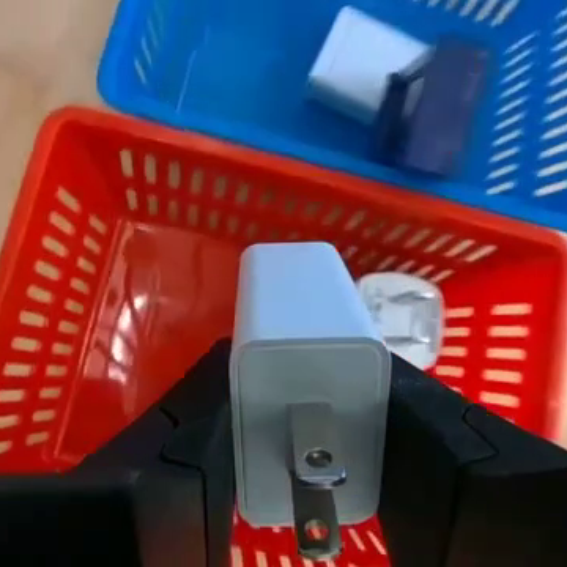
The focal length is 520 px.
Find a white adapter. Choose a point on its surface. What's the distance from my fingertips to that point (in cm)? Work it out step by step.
Where the fingertips would meet: pixel (307, 365), depth ≈ 10.9 cm
White adapter: pixel (298, 378), depth ≈ 7.7 cm
Forward = object depth − fingertip depth = 7.7 − 10.9 = -3.2 cm
Right of the fingertips ≈ -0.4 cm
Down from the fingertips ≈ -0.3 cm
Total distance = √(forward² + right² + down²) = √((-3.2)² + (-0.4)² + (-0.3)²) = 3.2 cm
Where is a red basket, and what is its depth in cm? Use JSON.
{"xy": [55, 392], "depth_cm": 16.6}
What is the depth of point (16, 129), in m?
0.19
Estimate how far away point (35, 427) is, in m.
0.16
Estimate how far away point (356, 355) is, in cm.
7.6
